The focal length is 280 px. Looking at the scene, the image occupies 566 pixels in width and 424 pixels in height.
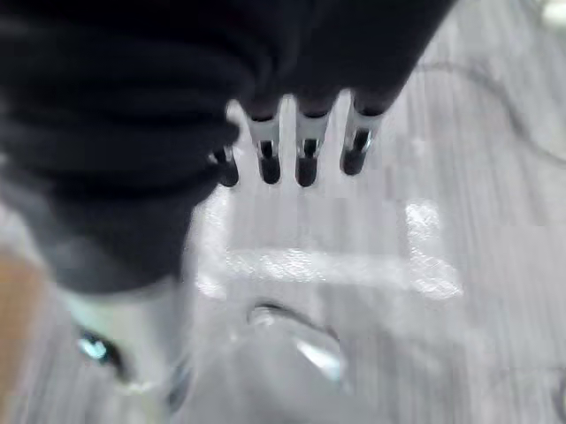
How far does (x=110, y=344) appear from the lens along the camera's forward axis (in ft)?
0.442

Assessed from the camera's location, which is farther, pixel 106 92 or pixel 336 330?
pixel 336 330

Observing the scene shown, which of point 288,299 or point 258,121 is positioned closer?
point 258,121

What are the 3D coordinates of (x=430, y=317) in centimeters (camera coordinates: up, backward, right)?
(-19.3, -57.6, 33.7)

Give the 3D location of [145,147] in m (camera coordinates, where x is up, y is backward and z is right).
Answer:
(0.015, -0.053, -0.024)

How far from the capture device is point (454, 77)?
2.487ft

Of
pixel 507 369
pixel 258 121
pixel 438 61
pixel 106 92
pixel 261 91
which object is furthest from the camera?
pixel 438 61

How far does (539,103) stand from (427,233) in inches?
19.07

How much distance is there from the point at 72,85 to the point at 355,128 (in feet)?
0.404

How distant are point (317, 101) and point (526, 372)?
28.34 inches

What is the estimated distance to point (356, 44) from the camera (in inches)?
2.75

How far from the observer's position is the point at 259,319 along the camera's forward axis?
0.609 meters

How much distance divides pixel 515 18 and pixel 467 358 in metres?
0.978

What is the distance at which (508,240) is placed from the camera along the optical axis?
23.91 inches

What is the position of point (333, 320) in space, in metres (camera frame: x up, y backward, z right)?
(-0.205, -0.596, 0.141)

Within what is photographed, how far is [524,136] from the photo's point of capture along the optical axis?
2.235 ft

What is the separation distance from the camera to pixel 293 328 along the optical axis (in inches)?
23.18

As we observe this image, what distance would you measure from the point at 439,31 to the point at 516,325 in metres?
0.820

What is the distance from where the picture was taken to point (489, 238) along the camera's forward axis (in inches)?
24.15

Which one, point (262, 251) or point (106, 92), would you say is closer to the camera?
point (106, 92)

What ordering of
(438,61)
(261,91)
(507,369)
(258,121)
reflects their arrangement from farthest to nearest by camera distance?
(438,61) → (507,369) → (258,121) → (261,91)

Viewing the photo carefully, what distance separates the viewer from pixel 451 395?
527 millimetres

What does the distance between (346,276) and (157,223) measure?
60.4 centimetres
